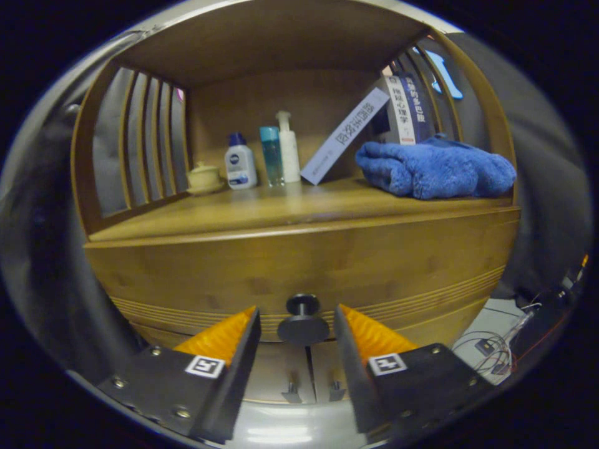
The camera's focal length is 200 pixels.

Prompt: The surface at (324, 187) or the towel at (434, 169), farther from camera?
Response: the surface at (324, 187)

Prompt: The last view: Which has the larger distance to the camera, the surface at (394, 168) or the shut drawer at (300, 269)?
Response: the surface at (394, 168)

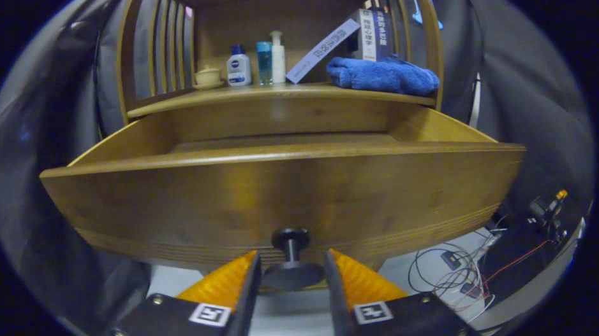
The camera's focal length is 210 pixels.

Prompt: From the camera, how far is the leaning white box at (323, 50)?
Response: 16.3 in

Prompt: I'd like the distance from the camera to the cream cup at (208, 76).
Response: 19.1 in

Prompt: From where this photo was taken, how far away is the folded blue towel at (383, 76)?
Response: 10.8 in

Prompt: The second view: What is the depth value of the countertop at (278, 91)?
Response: 11.1 in

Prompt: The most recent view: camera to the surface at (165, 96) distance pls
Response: 15.6 in

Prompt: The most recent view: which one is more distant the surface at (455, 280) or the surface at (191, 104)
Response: the surface at (455, 280)

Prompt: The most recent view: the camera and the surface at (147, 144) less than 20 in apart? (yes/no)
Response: yes

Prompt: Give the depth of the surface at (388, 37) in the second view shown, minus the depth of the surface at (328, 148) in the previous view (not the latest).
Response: 2.3 in

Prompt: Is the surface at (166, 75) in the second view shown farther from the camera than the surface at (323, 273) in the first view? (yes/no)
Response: yes

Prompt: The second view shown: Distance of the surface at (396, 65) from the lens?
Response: 10.8 in

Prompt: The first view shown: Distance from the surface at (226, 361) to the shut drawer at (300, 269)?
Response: 3.6 in

